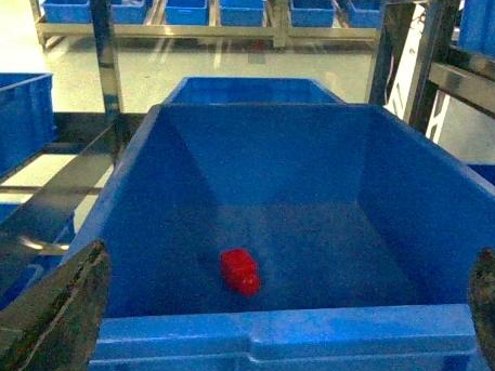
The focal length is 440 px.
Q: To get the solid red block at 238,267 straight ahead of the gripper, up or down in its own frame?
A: down
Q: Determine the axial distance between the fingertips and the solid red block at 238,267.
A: 293 millimetres
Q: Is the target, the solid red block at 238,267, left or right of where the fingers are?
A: left
